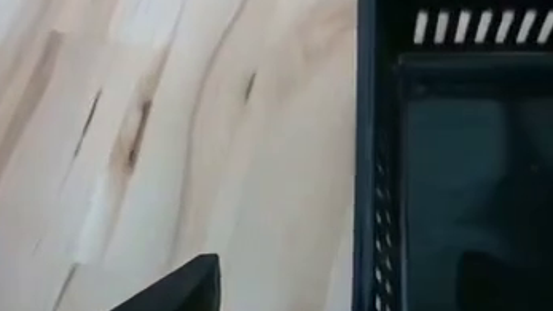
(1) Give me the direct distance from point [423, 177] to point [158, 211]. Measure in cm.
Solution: Around 9.0 cm.
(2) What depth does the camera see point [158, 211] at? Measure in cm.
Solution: Around 17.8 cm.
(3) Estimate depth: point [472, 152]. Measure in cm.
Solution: Around 17.1 cm.
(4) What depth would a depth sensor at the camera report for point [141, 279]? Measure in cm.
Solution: Around 17.0 cm.
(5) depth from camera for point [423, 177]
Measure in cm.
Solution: Around 17.0 cm.
